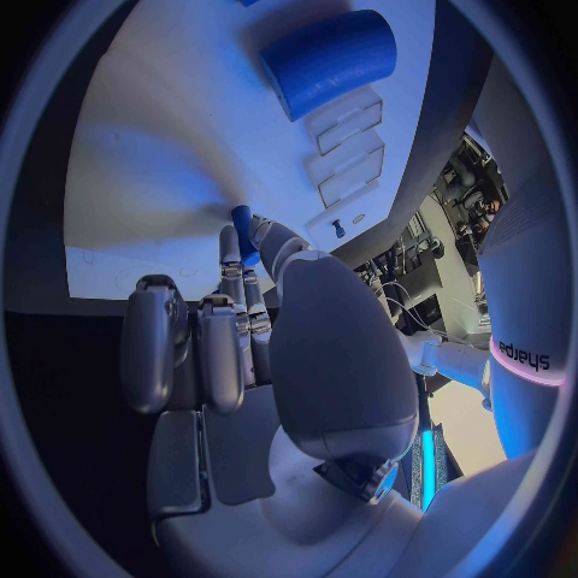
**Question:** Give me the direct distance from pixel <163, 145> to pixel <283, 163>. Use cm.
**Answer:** 8.7 centimetres

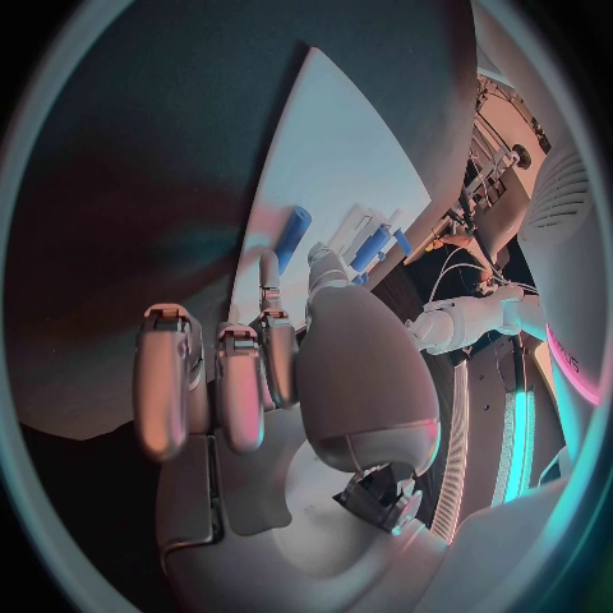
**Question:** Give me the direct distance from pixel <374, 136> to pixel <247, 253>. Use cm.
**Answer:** 12.1 centimetres

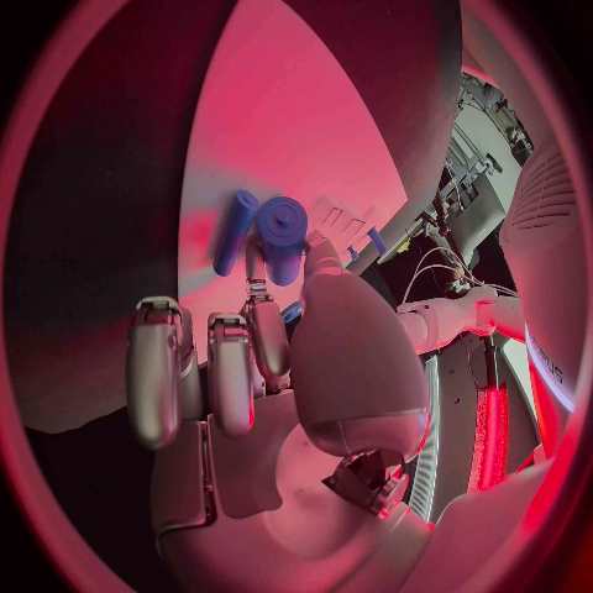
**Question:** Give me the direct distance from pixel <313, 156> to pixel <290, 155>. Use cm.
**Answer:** 1.8 centimetres

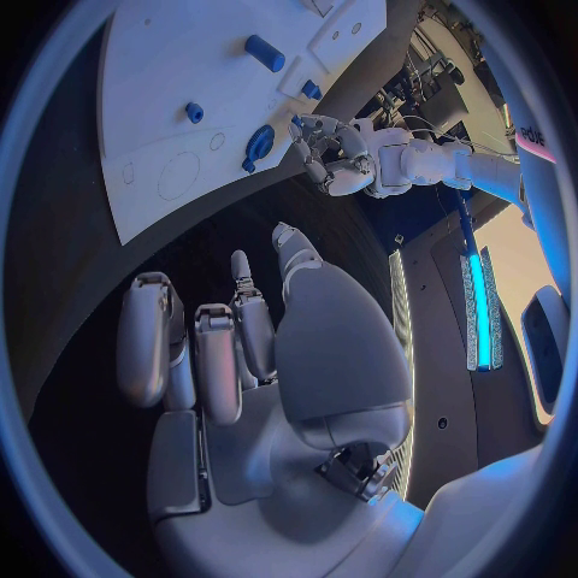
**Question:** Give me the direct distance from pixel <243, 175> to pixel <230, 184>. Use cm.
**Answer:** 3.2 centimetres

